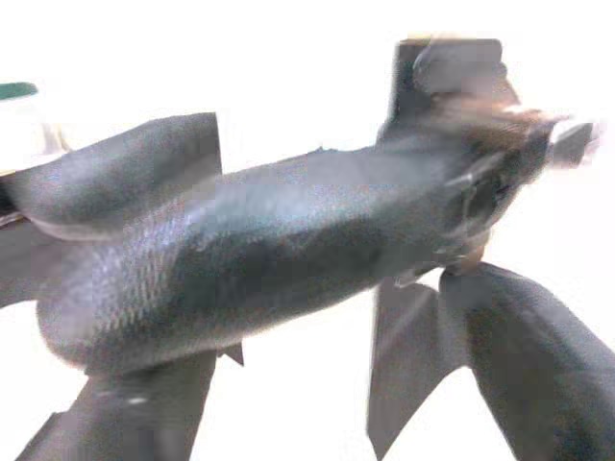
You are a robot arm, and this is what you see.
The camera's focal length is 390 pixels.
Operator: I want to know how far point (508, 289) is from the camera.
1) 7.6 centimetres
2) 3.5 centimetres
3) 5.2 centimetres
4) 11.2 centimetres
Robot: 1
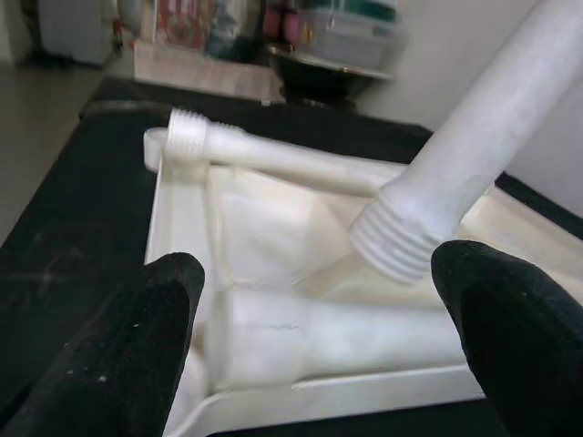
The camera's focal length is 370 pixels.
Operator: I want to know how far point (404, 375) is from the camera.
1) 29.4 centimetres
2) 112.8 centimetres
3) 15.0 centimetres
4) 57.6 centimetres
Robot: 3
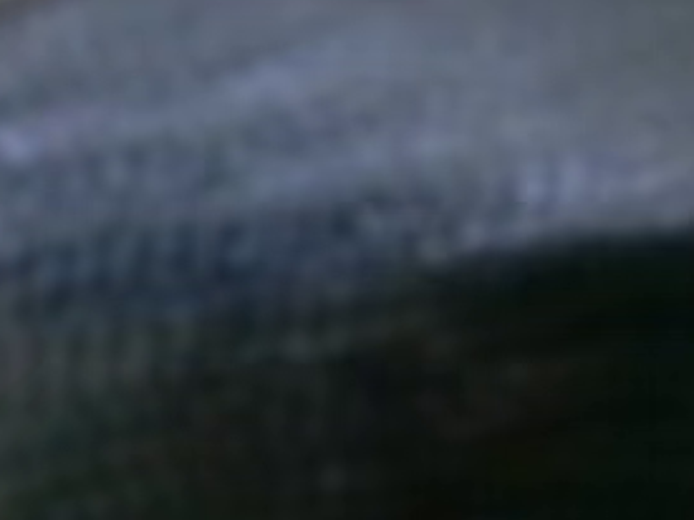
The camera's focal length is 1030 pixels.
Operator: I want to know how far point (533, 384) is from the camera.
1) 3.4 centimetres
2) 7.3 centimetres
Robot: 2
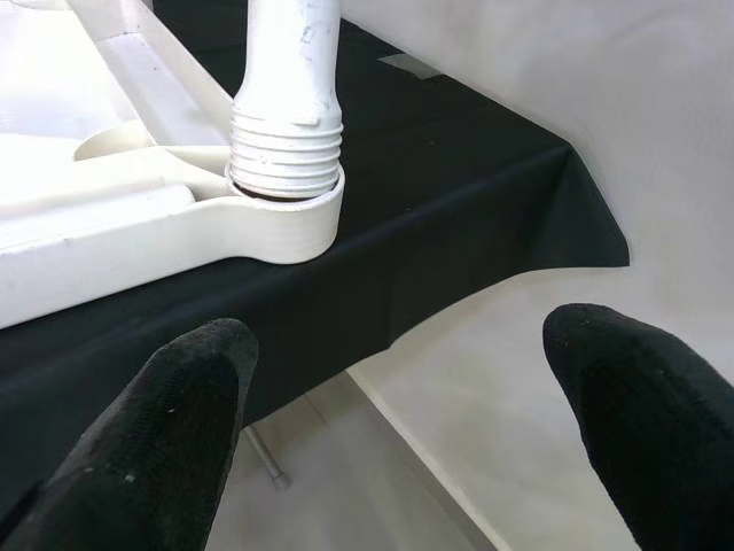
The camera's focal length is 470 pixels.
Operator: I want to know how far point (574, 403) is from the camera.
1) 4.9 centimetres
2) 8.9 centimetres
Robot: 2
